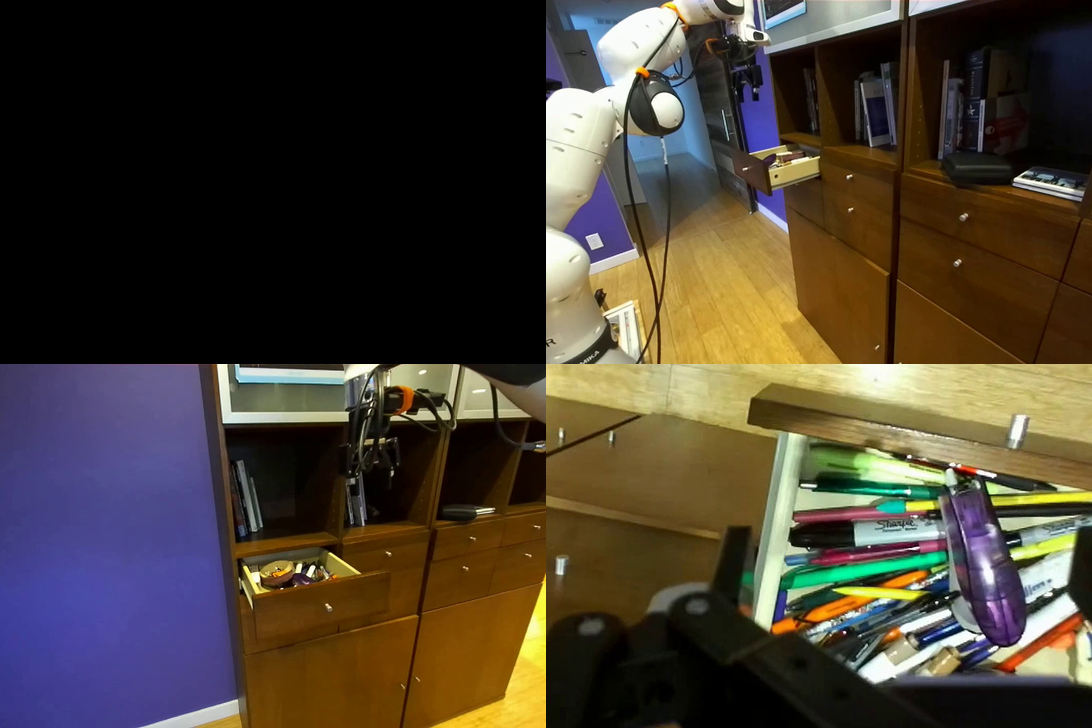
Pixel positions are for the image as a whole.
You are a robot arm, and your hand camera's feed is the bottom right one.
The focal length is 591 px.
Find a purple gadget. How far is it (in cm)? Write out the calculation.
Location: (990, 575)
Endpoints: (974, 478), (992, 644)
Size in pixels = √((992 − 974)² + (644 − 478)²) = 167 px
True size ≈ 11.7 cm
Distance = focal length × true size / size in pixels = 591 × 11.7 / 167 = 41.4 cm
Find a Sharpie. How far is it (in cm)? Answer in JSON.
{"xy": [875, 533], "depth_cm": 45.9}
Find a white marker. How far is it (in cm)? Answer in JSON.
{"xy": [1048, 576], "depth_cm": 45.5}
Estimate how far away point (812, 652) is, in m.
0.096
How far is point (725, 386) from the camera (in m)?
1.376
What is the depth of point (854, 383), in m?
1.362
